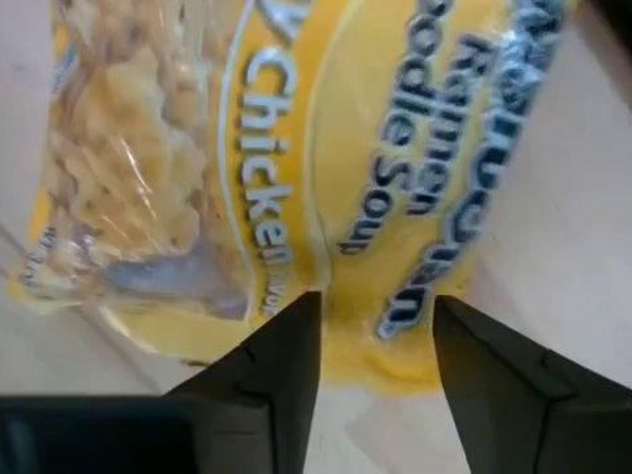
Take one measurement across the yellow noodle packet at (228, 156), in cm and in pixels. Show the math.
Real span ≈ 9.4 cm
Endpoints: (48, 129), (488, 197)
Apparent span = √((488 − 48)² + (197 − 129)²) = 445 px
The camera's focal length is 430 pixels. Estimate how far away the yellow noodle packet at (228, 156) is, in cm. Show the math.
Depth = focal length × real span / apparent span = 430 × 9.4 / 445 = 9.1 cm
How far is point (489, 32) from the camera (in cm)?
8.4
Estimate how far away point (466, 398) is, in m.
0.083
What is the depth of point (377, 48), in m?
0.085
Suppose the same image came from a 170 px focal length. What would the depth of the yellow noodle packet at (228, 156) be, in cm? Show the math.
Depth = focal length × real span / apparent span = 170 × 9.4 / 445 = 3.6 cm
